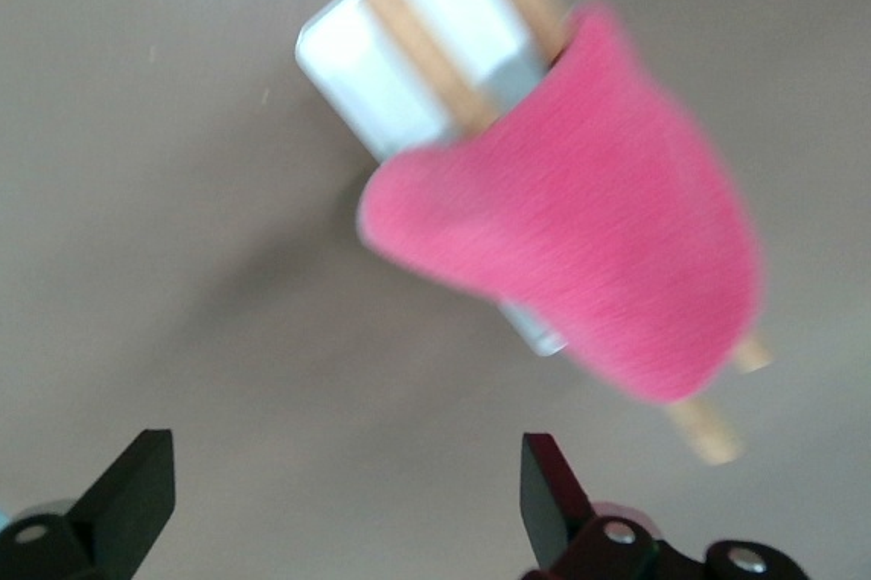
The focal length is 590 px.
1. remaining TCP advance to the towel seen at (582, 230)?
1.6 inches.
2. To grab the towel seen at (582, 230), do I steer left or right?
Right.
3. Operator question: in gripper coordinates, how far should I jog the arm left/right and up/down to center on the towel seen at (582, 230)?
Right 3.0 inches, then up 2.2 inches.
